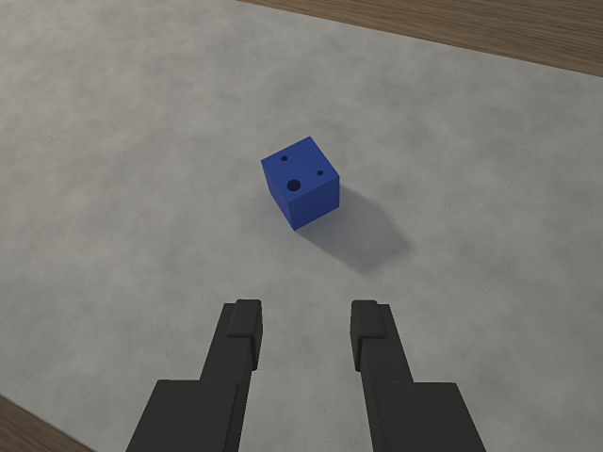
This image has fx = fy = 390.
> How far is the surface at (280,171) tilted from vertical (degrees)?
90 degrees
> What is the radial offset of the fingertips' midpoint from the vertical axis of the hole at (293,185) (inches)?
7.0 in
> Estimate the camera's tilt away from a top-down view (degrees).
27 degrees
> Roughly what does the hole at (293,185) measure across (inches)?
0.6 in
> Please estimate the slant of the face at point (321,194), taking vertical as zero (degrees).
0 degrees
